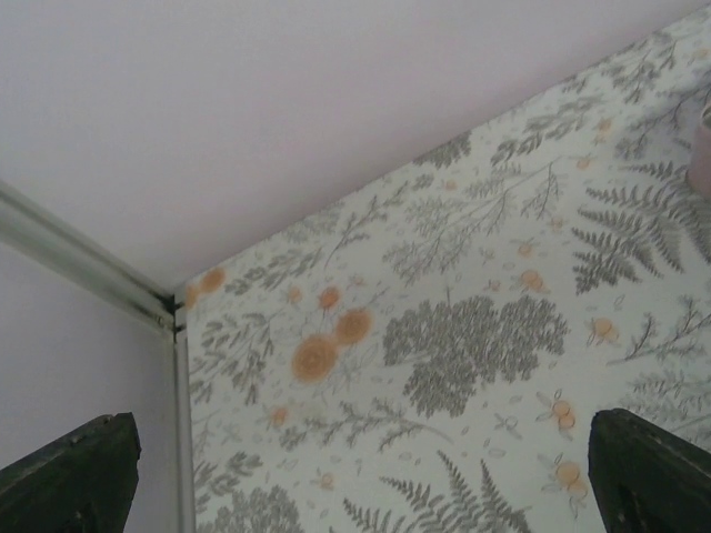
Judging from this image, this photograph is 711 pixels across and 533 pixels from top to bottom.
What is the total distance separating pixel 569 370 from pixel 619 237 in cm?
10.5

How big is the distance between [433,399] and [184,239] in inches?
11.64

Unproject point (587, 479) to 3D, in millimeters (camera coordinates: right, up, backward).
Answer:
(131, -121, -272)

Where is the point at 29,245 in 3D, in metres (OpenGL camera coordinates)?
(-0.276, 0.017, -0.402)

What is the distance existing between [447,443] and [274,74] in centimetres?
30.2

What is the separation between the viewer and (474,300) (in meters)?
0.357

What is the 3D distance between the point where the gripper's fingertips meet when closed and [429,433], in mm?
244

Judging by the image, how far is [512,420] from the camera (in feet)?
0.997

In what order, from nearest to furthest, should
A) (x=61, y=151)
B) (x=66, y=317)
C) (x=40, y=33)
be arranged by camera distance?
(x=40, y=33)
(x=61, y=151)
(x=66, y=317)

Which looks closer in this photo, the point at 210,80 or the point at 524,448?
the point at 524,448

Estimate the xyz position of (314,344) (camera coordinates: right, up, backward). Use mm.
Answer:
(-33, -64, -396)

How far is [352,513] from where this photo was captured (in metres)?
0.314

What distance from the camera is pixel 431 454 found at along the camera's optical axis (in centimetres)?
31.3

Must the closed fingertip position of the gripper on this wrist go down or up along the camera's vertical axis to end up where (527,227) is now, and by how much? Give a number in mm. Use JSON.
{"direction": "up", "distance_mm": 65}

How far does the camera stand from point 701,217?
32.0 cm

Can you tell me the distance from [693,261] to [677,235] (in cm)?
2.1

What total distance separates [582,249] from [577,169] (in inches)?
2.95

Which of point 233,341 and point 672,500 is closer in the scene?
point 672,500

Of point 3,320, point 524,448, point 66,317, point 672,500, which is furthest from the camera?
point 66,317

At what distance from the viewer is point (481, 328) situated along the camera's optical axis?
13.55 inches

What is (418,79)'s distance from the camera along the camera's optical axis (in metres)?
0.413

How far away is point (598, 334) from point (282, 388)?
0.234m

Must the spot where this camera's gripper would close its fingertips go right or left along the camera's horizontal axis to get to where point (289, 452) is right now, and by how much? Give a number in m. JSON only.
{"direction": "left", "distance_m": 0.050}

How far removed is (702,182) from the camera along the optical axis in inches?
12.50

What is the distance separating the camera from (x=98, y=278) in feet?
1.492

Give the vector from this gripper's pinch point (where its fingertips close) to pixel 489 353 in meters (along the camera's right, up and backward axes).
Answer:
(0.091, -0.026, -0.237)

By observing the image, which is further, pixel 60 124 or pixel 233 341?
pixel 233 341
